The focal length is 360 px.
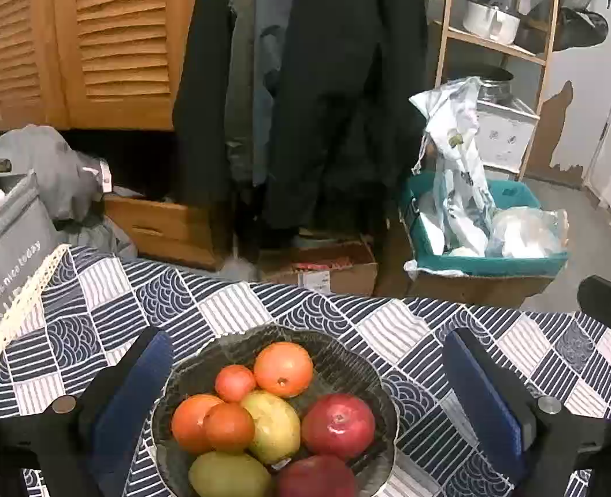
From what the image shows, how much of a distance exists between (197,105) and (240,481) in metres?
0.584

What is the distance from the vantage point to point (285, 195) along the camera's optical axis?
0.628 metres

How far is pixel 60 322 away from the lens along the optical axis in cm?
39.7

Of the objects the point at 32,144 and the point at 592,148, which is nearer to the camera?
the point at 32,144

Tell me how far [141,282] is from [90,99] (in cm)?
51.8

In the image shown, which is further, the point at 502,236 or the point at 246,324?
the point at 502,236

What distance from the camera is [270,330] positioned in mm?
398

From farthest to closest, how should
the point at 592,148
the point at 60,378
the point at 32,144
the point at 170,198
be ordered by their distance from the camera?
the point at 592,148 → the point at 170,198 → the point at 32,144 → the point at 60,378

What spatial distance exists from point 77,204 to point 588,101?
2.182 metres

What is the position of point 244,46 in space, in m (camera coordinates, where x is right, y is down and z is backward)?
(-0.101, -0.329, -0.508)

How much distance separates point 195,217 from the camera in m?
0.852

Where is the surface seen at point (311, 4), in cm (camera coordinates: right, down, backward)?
(1.0, -37.8, -45.9)

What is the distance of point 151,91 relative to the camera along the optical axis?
2.134ft

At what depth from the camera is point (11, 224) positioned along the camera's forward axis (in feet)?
1.324

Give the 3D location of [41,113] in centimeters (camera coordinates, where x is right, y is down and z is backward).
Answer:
(-69.6, -34.3, -69.2)

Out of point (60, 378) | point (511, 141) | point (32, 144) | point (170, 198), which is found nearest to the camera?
point (60, 378)

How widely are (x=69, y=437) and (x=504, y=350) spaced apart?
1.645 feet

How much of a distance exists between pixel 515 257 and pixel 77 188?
3.099 ft

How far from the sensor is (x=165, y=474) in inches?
10.28

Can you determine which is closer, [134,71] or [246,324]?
[246,324]

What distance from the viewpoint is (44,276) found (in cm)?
43.6

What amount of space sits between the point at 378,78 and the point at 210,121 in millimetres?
316

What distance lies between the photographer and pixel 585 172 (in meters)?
1.541
